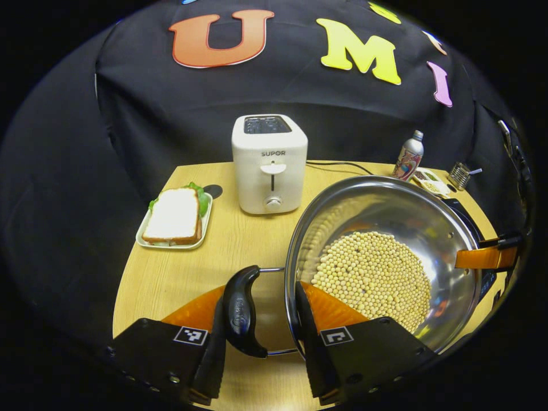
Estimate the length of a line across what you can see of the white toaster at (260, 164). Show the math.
Physical span ~ 10.7 cm
Opposite edges: (234, 164), (305, 164)
Apparent span = 305 - 234 = 71 px
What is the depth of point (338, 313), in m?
0.084
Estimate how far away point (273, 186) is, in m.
0.284
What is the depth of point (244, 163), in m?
0.254
